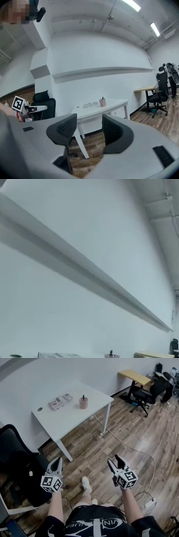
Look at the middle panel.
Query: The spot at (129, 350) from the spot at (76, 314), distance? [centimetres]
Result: 117.1cm.
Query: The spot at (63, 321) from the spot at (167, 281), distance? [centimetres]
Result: 320.9cm.
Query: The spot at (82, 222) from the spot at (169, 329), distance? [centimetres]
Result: 446.9cm.
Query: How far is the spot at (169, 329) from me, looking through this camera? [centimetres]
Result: 343.6cm.
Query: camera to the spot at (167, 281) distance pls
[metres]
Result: 3.100m.
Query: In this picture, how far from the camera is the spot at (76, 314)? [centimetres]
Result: 104.4cm.
